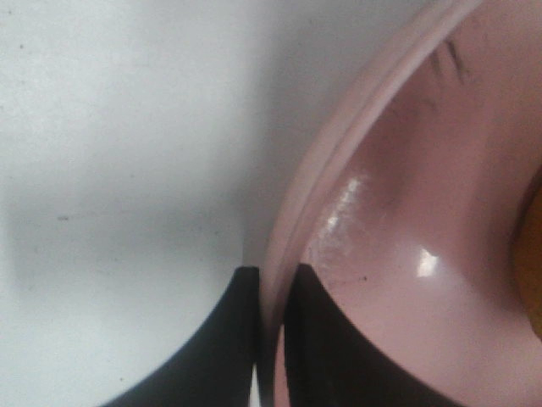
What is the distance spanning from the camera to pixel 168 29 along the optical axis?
0.100m

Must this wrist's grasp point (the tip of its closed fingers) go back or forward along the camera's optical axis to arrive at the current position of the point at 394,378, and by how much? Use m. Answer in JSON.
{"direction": "back", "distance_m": 0.054}

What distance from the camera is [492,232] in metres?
0.136

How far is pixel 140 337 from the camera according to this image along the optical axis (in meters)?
0.127

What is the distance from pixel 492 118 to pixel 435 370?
90 mm

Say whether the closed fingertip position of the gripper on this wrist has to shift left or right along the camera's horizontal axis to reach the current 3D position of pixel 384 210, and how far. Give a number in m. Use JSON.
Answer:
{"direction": "right", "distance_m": 0.033}

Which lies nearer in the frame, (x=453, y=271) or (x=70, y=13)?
(x=70, y=13)

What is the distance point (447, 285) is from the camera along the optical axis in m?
0.139

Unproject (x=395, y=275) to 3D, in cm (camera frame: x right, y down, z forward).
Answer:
(3.9, 2.7, 13.1)

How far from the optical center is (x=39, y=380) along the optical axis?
12.5 cm

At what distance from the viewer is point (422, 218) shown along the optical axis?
0.418ft

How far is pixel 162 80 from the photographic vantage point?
0.339ft

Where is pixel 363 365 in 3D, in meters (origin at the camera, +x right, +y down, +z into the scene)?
(0.015, 0.030, 0.071)

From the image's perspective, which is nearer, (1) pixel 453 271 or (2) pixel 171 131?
(2) pixel 171 131

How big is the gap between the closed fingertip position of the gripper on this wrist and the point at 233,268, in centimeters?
1.4

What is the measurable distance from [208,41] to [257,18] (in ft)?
0.043

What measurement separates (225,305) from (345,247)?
4.3 cm

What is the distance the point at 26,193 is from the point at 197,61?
0.053m

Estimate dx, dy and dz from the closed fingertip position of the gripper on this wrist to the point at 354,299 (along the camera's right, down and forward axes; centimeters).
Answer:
(2.5, 0.3, 0.8)

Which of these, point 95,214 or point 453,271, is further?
point 453,271

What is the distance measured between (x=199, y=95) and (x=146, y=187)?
0.091ft

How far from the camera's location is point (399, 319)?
137mm

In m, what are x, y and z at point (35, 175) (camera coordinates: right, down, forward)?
(-0.058, -0.003, 0.105)

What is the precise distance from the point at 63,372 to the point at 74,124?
0.074 m

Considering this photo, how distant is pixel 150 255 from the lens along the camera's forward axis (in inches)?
4.65
